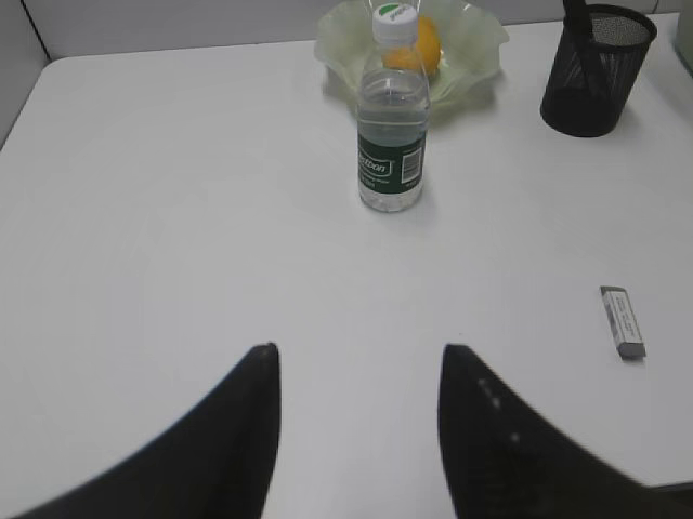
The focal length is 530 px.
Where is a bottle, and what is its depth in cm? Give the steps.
Location: (393, 105)
Opposite edges: (357, 107), (429, 107)
Size in the image = 429 − 357 = 72 px
True size ≈ 5.5 cm
Depth = focal length × true size / size in the image = 530 × 5.5 / 72 = 40.5 cm
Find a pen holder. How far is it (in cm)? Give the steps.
Location: (596, 69)
Opposite edges: (555, 57), (632, 83)
Size in the image = √((632 − 555)² + (83 − 57)²) = 81 px
True size ≈ 7.4 cm
Depth = focal length × true size / size in the image = 530 × 7.4 / 81 = 48.4 cm
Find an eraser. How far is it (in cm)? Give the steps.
Location: (617, 302)
Opposite edges: (612, 287), (634, 359)
Size in the image = √((634 − 612)² + (359 − 287)²) = 75 px
True size ≈ 5.7 cm
Depth = focal length × true size / size in the image = 530 × 5.7 / 75 = 40.3 cm
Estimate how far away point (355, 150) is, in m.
0.541
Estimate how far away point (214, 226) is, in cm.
47.6
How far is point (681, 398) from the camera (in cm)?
36.1
